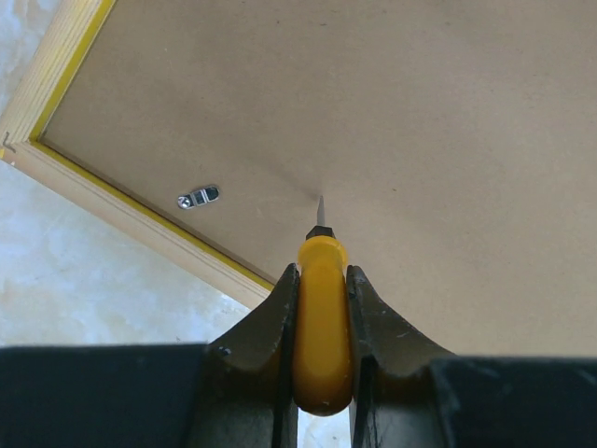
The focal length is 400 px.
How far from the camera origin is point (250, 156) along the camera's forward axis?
0.217 m

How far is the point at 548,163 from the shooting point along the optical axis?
0.713 feet

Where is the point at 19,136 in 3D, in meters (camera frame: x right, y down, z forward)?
(-0.136, -0.043, 0.205)

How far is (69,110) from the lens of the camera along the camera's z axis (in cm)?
21.1

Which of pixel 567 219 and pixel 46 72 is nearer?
pixel 46 72

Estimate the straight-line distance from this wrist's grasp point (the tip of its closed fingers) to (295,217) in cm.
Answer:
8.0

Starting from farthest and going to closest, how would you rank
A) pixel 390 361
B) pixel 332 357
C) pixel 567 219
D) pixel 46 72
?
1. pixel 567 219
2. pixel 46 72
3. pixel 332 357
4. pixel 390 361

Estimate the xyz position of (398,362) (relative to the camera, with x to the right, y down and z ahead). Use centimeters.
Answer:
(1.8, 2.5, 7.1)

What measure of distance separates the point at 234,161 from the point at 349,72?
76mm

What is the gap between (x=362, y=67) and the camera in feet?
0.675

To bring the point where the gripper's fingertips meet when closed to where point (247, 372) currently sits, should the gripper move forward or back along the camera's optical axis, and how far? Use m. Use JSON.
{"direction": "back", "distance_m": 0.095}

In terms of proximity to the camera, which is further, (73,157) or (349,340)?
(73,157)

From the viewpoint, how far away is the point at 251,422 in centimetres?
5.7

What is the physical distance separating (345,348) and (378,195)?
0.446 ft

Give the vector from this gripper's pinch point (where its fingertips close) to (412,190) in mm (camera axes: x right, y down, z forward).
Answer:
(53, -38, 72)

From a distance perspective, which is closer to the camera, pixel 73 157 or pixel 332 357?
pixel 332 357

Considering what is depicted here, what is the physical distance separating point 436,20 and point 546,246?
14.3 cm

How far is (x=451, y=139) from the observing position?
21.4cm

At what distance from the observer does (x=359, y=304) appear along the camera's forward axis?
107 millimetres

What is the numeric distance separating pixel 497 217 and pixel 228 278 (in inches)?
6.21

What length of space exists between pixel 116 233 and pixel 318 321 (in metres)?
0.171

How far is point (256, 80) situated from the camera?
0.681ft

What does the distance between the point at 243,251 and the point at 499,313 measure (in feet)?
0.521

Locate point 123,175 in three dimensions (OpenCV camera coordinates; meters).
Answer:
(-0.092, -0.025, 0.220)

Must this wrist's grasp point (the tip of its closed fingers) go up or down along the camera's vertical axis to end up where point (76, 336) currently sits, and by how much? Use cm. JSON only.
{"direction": "down", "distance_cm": 4.9}

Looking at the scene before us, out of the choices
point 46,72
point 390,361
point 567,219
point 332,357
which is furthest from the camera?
point 567,219

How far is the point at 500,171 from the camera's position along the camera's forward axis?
0.218 metres
